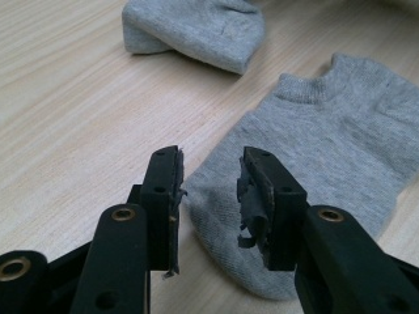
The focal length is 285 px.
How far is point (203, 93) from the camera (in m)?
0.167
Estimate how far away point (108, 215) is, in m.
0.068
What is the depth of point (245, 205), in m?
0.086
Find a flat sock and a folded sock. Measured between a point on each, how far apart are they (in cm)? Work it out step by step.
Flat sock: at (329, 151), depth ≈ 14.5 cm
Folded sock: at (194, 30), depth ≈ 15.6 cm
Difference in the image plane ≈ 9.6 cm
Depth difference = 15.6 - 14.5 = 1.1 cm
Distance = √(difference in the image plane² + depth difference²) = √(9.6² + 1.1²) = 9.7 cm
